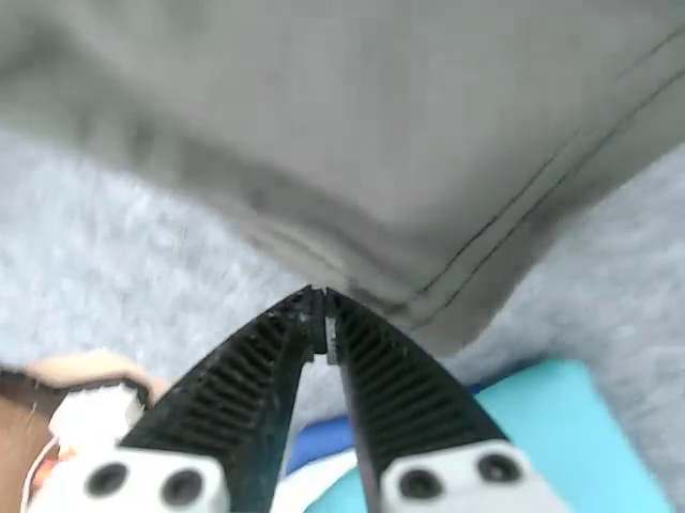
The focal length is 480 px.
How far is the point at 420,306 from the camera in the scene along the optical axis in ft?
0.564

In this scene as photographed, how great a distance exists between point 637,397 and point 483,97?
13.8cm

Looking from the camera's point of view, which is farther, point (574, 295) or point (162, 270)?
point (162, 270)

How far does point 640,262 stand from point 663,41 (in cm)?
6.7

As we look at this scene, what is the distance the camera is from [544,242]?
0.149 m

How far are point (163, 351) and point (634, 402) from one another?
204 millimetres

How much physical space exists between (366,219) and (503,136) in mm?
48

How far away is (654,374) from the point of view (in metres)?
0.179

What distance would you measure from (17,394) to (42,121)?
0.654 feet

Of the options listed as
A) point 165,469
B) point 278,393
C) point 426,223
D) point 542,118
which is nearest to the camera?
point 165,469

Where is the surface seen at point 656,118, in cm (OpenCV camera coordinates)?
(8.0, -3.3, 12.2)

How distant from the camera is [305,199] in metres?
0.159

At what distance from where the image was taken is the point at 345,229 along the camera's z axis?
161 mm

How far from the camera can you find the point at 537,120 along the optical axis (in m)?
0.129

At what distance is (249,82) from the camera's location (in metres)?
0.140

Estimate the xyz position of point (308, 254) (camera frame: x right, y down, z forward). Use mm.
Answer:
(-10, 2, 169)

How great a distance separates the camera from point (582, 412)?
6.57 inches

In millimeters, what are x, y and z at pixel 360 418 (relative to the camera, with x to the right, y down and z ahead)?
(4, 32, 92)

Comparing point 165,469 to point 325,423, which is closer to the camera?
point 165,469

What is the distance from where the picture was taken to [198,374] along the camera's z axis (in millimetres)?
100

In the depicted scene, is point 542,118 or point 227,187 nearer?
point 542,118

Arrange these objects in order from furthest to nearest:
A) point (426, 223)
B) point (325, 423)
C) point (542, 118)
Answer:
point (325, 423)
point (426, 223)
point (542, 118)

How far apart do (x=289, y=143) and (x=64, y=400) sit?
219mm
